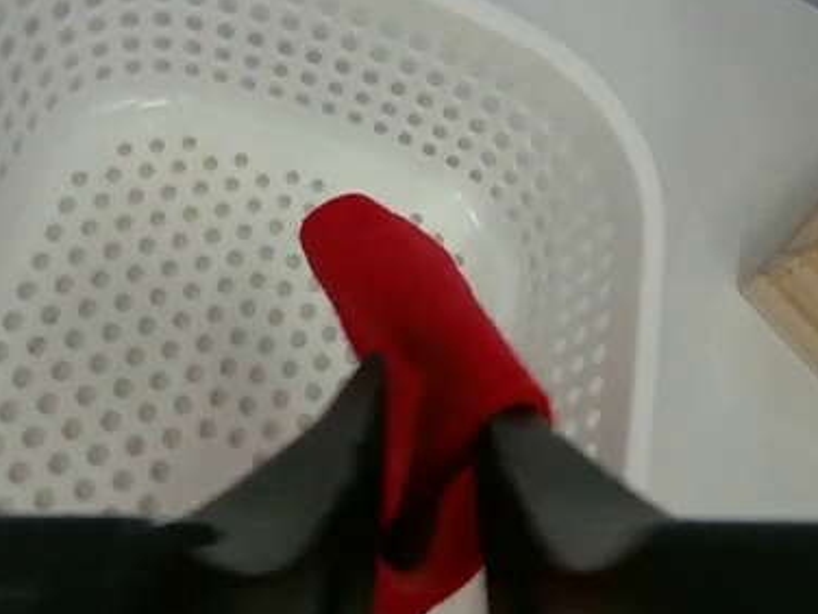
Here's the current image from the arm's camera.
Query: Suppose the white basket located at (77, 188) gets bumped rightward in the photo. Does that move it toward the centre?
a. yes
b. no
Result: a
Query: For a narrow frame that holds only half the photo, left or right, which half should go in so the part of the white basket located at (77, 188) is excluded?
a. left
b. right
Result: b
